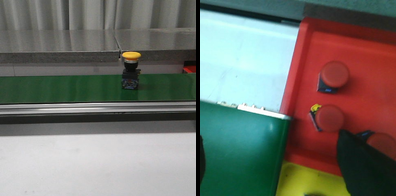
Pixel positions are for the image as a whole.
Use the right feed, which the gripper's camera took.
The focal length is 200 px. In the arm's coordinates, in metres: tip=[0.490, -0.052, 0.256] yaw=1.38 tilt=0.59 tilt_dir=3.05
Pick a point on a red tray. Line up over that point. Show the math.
Red tray: pixel (368, 49)
Spot straight below the gripper: (280, 143)
Offset right in the image: about 0.153 m
Offset up in the image: about 0.155 m
Image right, in the arm's axes = (cos(yaw), sin(yaw)) = (cos(1.38), sin(1.38)) = (0.190, 0.982)
Image up, in the arm's axes = (-sin(yaw), cos(yaw)) = (-0.982, 0.190)
Move = offset right * image right + offset up * image up = 0.153 * (0.190, 0.982) + 0.155 * (-0.982, 0.190) = (-0.123, 0.180) m
Goal = tip + move = (0.490, -0.052) + (-0.123, 0.180) = (0.367, 0.128) m
Length of the move = sqrt((-0.123)^2 + 0.180^2) = 0.218 m
Lined up before moving (within 0.02 m)? 0.218 >= 0.02, so no
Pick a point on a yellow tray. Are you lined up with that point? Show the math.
Yellow tray: pixel (310, 179)
Spot straight below the gripper: (280, 143)
Offset right in the image: about 0.045 m
Offset up in the image: about -0.058 m
Image right, in the arm's axes = (cos(yaw), sin(yaw)) = (cos(1.38), sin(1.38)) = (0.190, 0.982)
Image up, in the arm's axes = (-sin(yaw), cos(yaw)) = (-0.982, 0.190)
Move = offset right * image right + offset up * image up = 0.045 * (0.190, 0.982) + (-0.058) * (-0.982, 0.190) = (0.066, 0.033) m
Goal = tip + move = (0.490, -0.052) + (0.066, 0.033) = (0.556, -0.019) m
Length of the move = sqrt(0.066^2 + 0.033^2) = 0.074 m
Lined up (within 0.02 m)? 0.074 >= 0.02, so no
